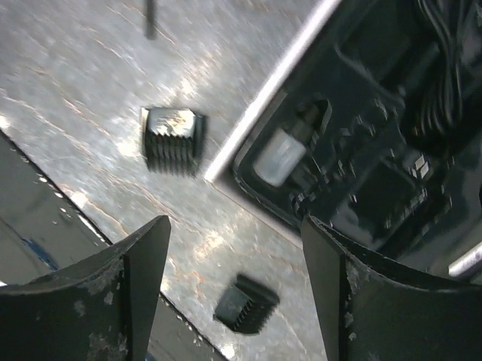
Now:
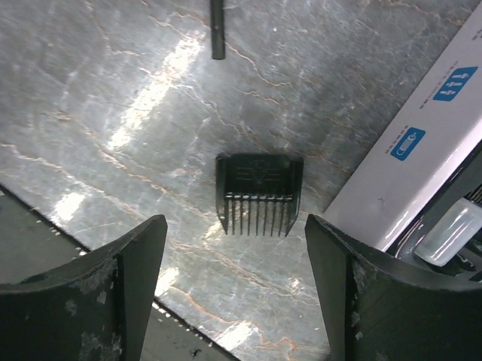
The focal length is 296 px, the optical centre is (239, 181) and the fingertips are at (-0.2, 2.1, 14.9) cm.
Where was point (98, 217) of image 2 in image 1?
[57, 151]
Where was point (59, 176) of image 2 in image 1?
[33, 116]
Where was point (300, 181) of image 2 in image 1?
[204, 134]
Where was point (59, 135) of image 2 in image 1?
[37, 85]
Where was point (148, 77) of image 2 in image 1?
[102, 47]
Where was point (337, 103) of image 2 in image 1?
[232, 77]
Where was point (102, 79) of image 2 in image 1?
[71, 46]
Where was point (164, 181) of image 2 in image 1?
[107, 126]
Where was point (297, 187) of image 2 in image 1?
[203, 138]
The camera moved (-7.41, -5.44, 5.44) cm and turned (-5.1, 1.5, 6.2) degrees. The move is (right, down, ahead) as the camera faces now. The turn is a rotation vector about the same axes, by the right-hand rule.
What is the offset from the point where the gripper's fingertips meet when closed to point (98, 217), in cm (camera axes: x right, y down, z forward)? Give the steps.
Match in image 1: (57, 151)
Lens distortion: small
With the camera's turn undone = (57, 151) rotated by (5.1, -1.5, -6.2) degrees = (41, 144)
Disparity in y = 144 - 217 = -73 px
Pixels from centre = 144 - 181 = -37 px
Depth = (focal length * move down - pixels from centre * move ahead) / disparity = (296 * (-5.44) - (-37) * 5.44) / (-73) = (-1610.24 - (-201.28)) / (-73) = -1408.96 / (-73) = 19.3 cm
Right of the camera = (x - centre x) * depth / focal length = (98 - 239) * 19.3 / 296 = -9.2 cm
Down from the camera = (y - centre y) * depth / focal length = (217 - 181) * 19.3 / 296 = 2.3 cm
Offset = (right, down, depth) - fingertips = (-9.2, 2.3, 19.3) - (-0.2, 2.1, 14.9) = (-9.0, 0.2, 4.4) cm
Would closing now pinch that exact spot? no
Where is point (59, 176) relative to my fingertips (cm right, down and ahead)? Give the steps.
Match in image 1: (33, 116)
Lens distortion: small
With the camera's turn undone = (33, 116) rotated by (5.1, -1.5, -6.2) degrees = (9, 111)
Disparity in y = 111 - 176 = -65 px
Pixels from centre = 111 - 181 = -70 px
Depth = (focal length * move down - pixels from centre * move ahead) / disparity = (296 * (-5.44) - (-70) * 5.44) / (-65) = (-1610.24 - (-380.8)) / (-65) = -1229.44 / (-65) = 18.9 cm
Right of the camera ≈ -11.7 cm
Down from the camera ≈ -0.3 cm
Offset = (right, down, depth) - fingertips = (-11.7, -0.3, 18.9) - (-0.2, 2.1, 14.9) = (-11.5, -2.4, 4.0) cm
Would closing now pinch that exact spot? no
